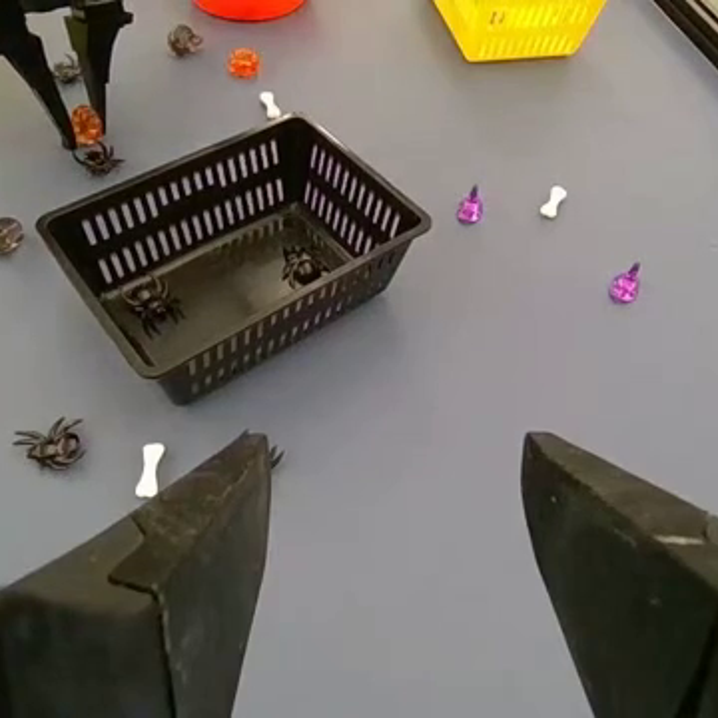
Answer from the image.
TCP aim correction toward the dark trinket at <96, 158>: left: 163 mm and up: 29 mm
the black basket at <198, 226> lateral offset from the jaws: left: 86 mm
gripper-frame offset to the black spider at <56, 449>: left: 135 mm, down: 84 mm and forward: 159 mm
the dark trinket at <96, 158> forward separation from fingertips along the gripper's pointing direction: 331 mm
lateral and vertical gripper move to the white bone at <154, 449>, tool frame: left: 92 mm and down: 85 mm
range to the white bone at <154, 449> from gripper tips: 204 mm
